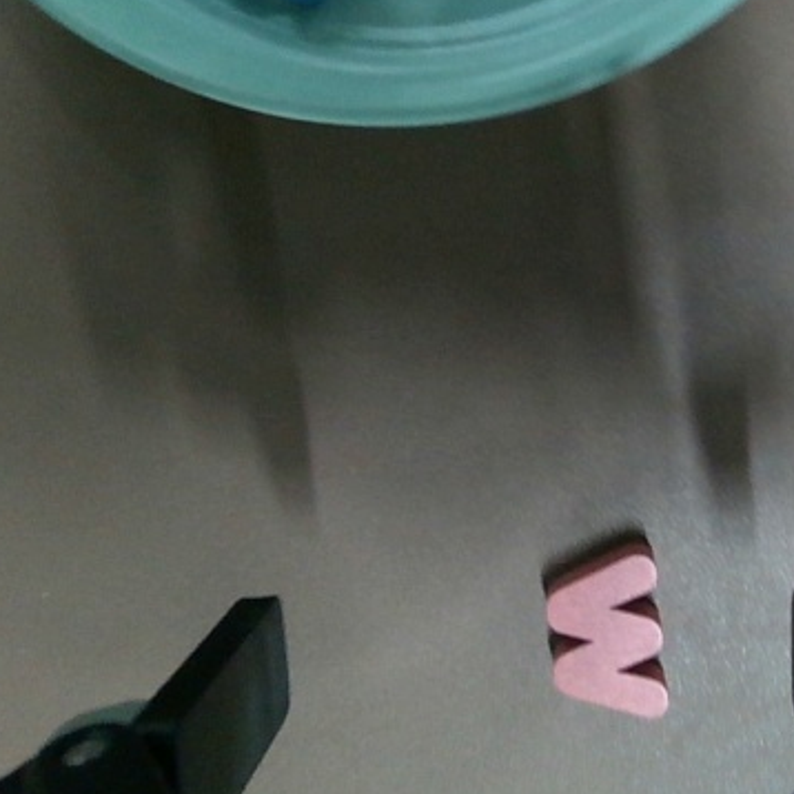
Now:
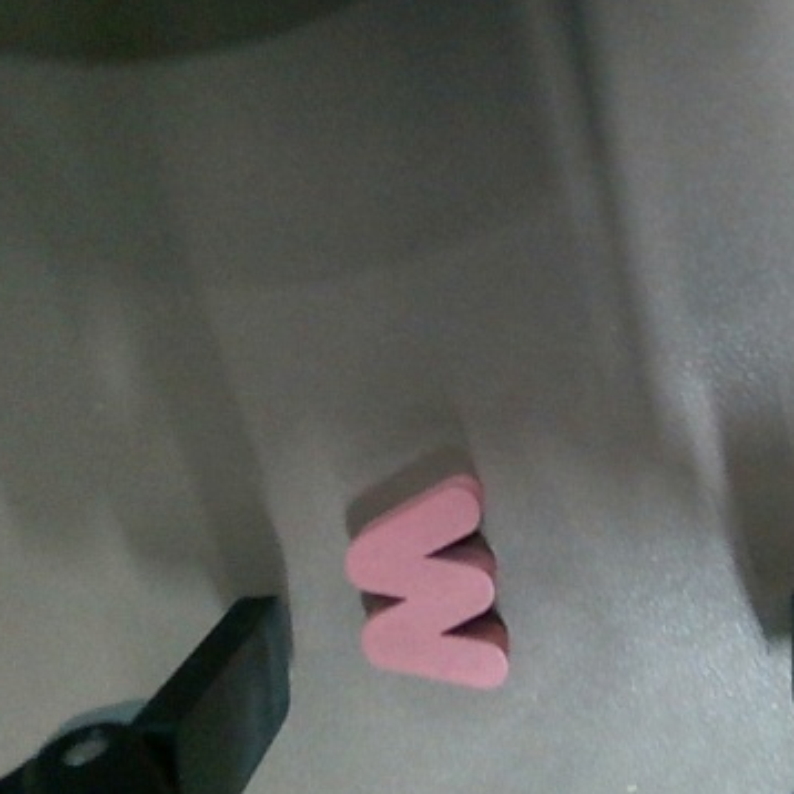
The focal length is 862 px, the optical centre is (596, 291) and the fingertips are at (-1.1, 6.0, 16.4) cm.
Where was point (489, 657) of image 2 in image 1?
[653, 692]
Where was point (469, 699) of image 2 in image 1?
[633, 726]
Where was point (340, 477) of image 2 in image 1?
[540, 540]
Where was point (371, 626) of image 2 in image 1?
[562, 661]
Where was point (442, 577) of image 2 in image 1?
[622, 626]
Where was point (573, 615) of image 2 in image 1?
[718, 663]
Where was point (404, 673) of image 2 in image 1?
[585, 700]
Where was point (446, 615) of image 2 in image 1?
[623, 656]
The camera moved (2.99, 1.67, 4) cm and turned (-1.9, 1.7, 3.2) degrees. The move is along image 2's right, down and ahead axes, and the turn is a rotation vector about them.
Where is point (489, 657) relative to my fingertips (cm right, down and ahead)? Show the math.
Same point in image 1: (653, 692)
Lens distortion: small
With the camera's turn undone = (653, 692) rotated by (1.9, -1.7, -3.2) degrees = (648, 654)
Shift in x = 648 − 489 = 159 px
Pixels from centre = 648 − 596 = 52 px
Depth = (focal length × move right − pixels from centre × move ahead) / shift = (862 × 2.99 − 52 × 4) / 159 = (2577.38 − 208) / 159 = 2369.38 / 159 = 14.9 cm
Right of the camera = (x − centre x) × depth / focal length = (489 − 596) × 14.9 / 862 = -1.8 cm
Down from the camera = (y − centre y) × depth / focal length = (657 − 291) × 14.9 / 862 = 6.3 cm
From the fingertips = (right, down, depth) − fingertips = (-1.8, 6.3, 14.9) − (-1.1, 6.0, 16.4) = (-0.7, 0.3, -1.5) cm
If I closed now, would that point be between the fingertips? yes
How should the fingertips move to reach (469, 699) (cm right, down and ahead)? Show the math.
Same point in image 1: (633, 726)
Lens distortion: small
With the camera's turn undone = (633, 726) rotated by (1.9, -1.7, -3.2) degrees = (630, 688)
Shift in x = 630 − 469 = 161 px
Pixels from centre = 630 − 596 = 34 px
Depth = (focal length × move right − pixels from centre × move ahead) / shift = (862 × 2.99 − 34 × 4) / 161 = (2577.38 − 136) / 161 = 2441.38 / 161 = 15.2 cm
Right of the camera = (x − centre x) × depth / focal length = (469 − 596) × 15.2 / 862 = -2.2 cm
Down from the camera = (y − centre y) × depth / focal length = (699 − 291) × 15.2 / 862 = 7.2 cm
From the fingertips = (right, down, depth) − fingertips = (-2.2, 7.2, 15.2) − (-1.1, 6.0, 16.4) = (-1.1, 1.2, -1.2) cm
If I closed now, would that point be between the fingertips? maybe
